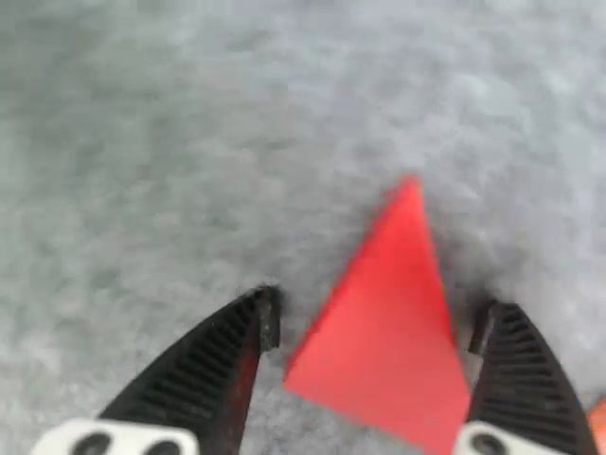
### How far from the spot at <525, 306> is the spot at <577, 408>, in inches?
1.5 in

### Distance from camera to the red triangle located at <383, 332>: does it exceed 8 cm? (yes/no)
yes

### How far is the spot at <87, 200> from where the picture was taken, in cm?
10.9 cm

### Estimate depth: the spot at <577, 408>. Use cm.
8.1 cm

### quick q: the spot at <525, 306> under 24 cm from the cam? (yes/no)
yes

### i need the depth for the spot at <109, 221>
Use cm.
11.1 cm

